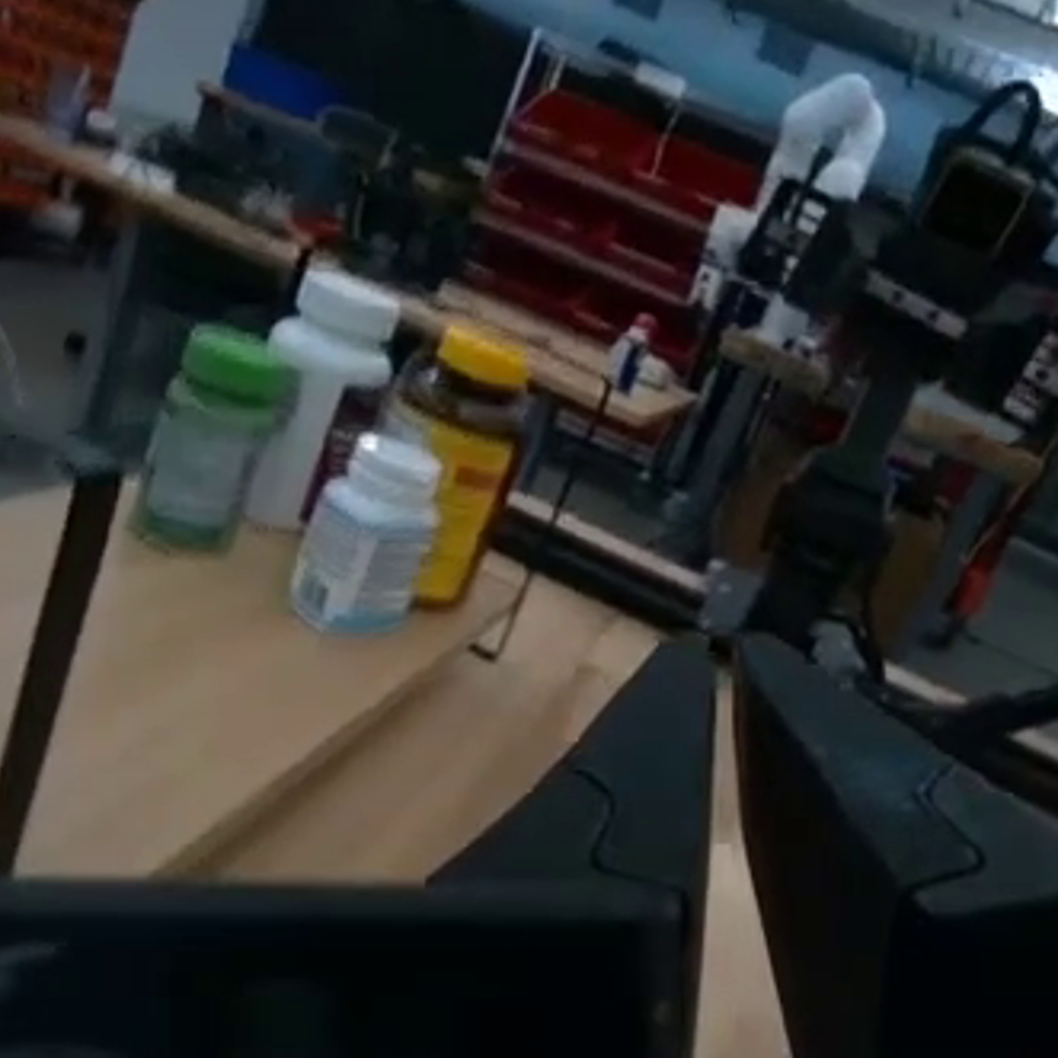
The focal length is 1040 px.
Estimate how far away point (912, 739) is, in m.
0.080
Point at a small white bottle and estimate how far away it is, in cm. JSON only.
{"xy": [369, 535], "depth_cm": 44.4}
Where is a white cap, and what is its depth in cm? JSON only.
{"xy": [343, 302], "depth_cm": 52.0}
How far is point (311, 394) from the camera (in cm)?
52.1
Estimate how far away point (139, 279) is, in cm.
278.4
